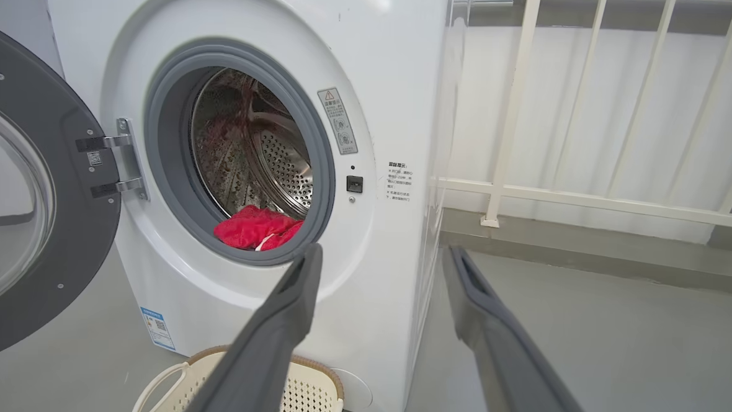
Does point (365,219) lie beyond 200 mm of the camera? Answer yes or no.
Yes

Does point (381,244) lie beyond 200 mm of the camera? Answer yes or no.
Yes

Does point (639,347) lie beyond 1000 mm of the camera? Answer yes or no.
No

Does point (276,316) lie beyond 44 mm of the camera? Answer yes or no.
Yes

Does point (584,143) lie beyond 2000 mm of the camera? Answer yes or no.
No

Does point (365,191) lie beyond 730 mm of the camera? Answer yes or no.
No

